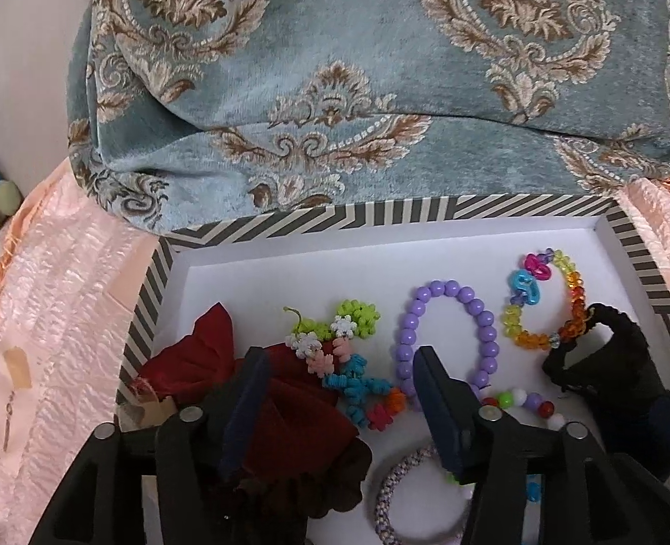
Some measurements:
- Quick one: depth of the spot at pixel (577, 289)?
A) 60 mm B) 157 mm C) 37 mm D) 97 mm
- B
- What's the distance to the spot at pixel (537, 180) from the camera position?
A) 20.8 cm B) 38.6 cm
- A
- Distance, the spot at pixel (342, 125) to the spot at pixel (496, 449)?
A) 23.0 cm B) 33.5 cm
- A
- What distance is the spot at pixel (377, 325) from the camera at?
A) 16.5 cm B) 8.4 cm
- A
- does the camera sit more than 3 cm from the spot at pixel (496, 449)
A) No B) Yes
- B
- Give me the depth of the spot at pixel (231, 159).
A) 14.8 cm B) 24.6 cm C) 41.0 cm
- B
